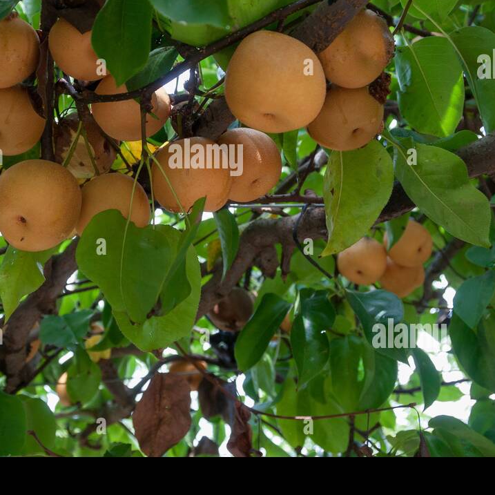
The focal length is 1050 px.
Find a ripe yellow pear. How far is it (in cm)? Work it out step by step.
Pixel: (274, 83)
Edges: (240, 43), (309, 121)
Span in the image = sqrt((309 - 240)^2 + (121 - 43)^2) = 104 px
Actual span: about 7.7 cm
Depth = focal length * actual span / span in the image = 1050 * 7.7 / 104 = 77.7 cm
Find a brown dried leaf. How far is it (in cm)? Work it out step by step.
Pixel: (161, 414)
Edges: (149, 456), (175, 375)
Span in the image = sqrt((175 - 149)^2 + (456 - 375)^2) = 85 px
Actual span: about 9.8 cm
Depth = focal length * actual span / span in the image = 1050 * 9.8 / 85 = 121.1 cm
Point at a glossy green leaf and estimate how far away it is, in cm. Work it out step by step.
Pixel: (355, 193)
Edges: (334, 253), (373, 140)
Span in the image = sqrt((373 - 334)^2 + (253 - 140)^2) = 120 px
Actual span: about 10.1 cm
Depth = focal length * actual span / span in the image = 1050 * 10.1 / 120 = 88.4 cm
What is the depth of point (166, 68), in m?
0.80
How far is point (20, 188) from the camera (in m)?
0.83
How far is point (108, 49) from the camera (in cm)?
74.7
